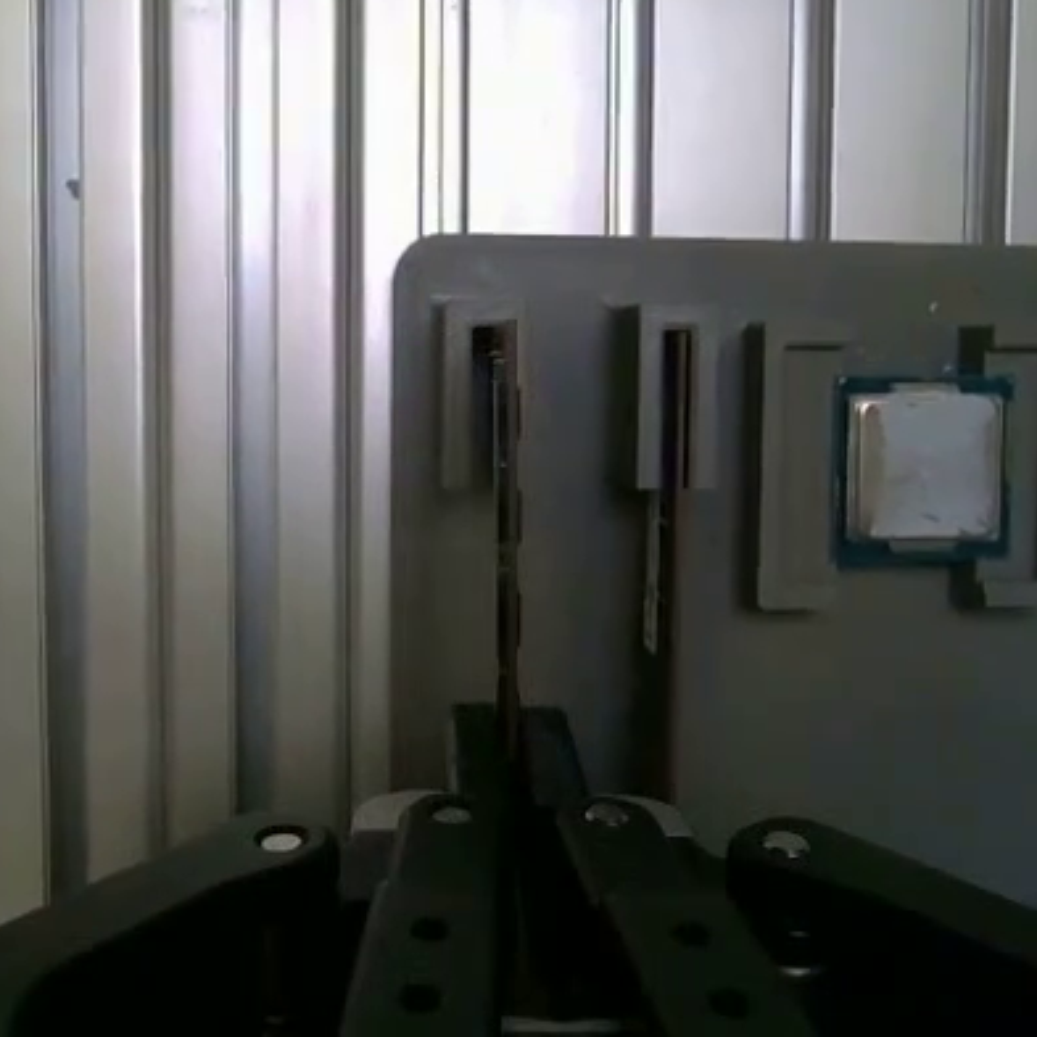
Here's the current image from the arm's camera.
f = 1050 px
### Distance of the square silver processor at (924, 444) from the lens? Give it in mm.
Approx. 204 mm

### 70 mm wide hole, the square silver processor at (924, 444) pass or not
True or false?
True

